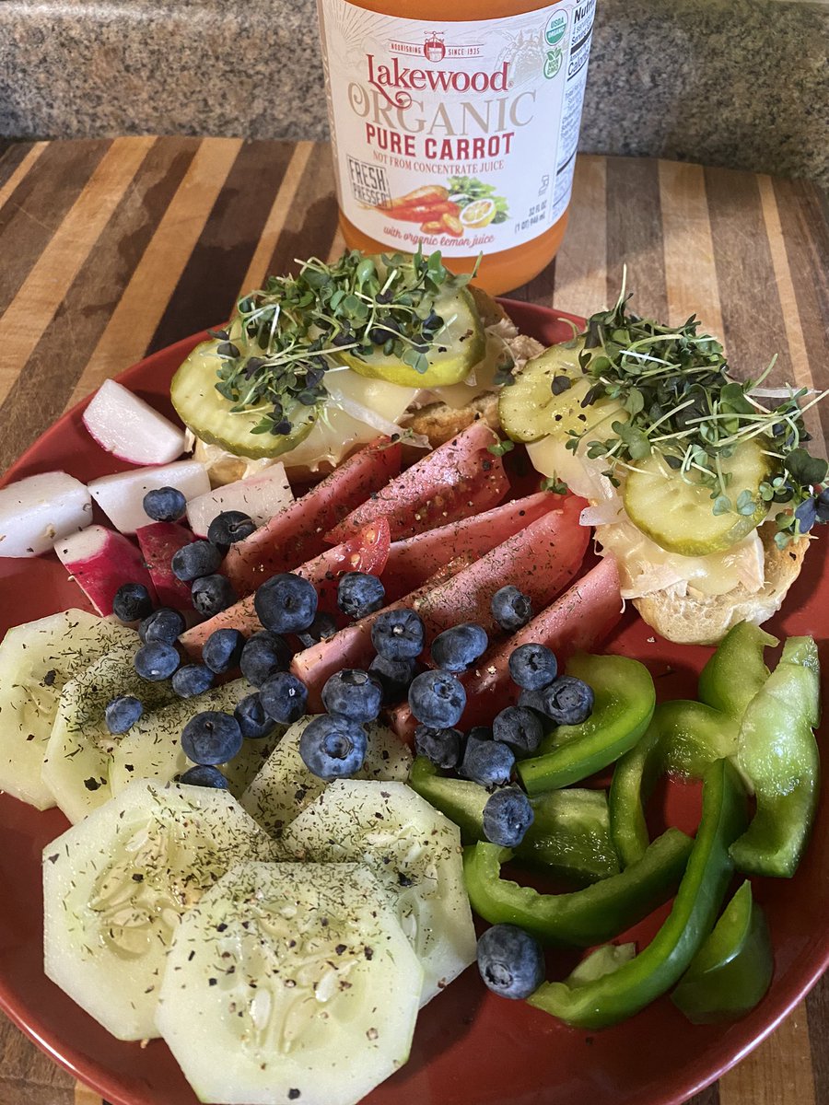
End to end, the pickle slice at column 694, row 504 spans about 3.5cm.
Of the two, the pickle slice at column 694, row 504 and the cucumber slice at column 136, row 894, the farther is the pickle slice.
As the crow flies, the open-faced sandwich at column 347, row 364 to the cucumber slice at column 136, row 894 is 16.5cm.
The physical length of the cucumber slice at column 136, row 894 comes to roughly 5.5cm.
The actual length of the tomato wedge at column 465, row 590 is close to 9.0cm.
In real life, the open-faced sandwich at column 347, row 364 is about 10.3cm long.
